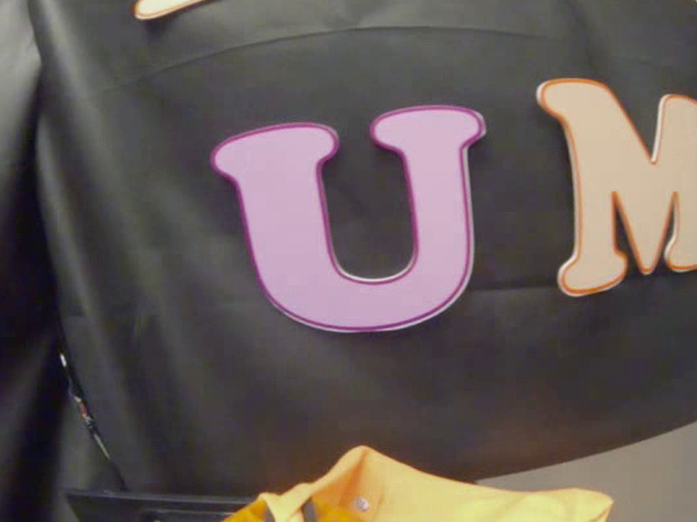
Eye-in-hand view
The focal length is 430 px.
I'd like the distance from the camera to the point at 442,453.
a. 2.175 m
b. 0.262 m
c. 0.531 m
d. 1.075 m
c.

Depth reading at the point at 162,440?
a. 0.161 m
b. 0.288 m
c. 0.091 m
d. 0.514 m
d.

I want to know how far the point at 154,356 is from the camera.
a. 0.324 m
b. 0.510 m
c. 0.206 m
b.

